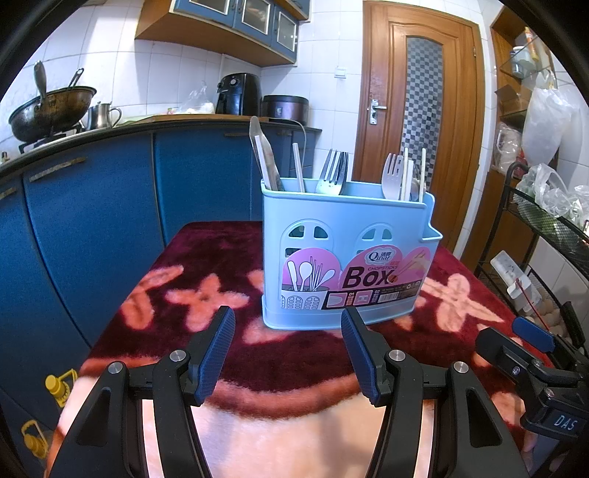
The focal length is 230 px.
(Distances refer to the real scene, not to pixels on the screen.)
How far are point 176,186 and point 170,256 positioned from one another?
381 millimetres

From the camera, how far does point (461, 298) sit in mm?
273

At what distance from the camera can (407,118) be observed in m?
1.135

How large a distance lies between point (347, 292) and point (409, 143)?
1.436m

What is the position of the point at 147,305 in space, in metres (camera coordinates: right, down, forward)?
(-0.173, 0.065, 0.231)

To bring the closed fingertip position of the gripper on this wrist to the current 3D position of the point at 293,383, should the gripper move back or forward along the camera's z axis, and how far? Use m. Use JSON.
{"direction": "forward", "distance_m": 0.034}

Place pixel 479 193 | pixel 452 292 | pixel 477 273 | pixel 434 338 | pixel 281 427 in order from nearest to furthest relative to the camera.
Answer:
pixel 281 427 < pixel 434 338 < pixel 452 292 < pixel 477 273 < pixel 479 193

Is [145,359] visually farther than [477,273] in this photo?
No

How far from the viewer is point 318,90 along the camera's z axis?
4.291 ft

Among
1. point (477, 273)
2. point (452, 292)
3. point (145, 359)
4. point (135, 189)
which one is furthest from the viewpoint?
point (135, 189)

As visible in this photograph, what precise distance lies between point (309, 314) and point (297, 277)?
48 millimetres

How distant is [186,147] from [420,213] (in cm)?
66.5

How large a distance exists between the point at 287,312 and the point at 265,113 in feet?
4.674

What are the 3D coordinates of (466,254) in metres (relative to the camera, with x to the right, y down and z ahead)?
(1.153, 0.018, 1.156)

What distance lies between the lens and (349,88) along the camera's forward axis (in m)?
1.212

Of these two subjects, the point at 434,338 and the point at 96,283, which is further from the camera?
the point at 96,283

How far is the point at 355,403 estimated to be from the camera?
0.476 feet

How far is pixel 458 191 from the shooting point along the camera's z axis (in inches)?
46.16

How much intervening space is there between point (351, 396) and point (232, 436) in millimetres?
96

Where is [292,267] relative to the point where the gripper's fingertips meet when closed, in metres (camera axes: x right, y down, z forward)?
(0.002, -0.022, 0.061)

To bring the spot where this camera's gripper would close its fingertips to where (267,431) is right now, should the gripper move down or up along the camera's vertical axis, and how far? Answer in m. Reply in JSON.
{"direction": "down", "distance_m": 0.092}

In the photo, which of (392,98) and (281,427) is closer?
(281,427)

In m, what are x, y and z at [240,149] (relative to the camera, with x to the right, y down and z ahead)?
(-0.198, -0.409, 0.826)

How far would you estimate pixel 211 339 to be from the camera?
3.32 inches

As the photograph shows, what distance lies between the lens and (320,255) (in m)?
0.186

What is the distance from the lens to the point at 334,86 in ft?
4.094

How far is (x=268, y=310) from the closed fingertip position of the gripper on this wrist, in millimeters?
99
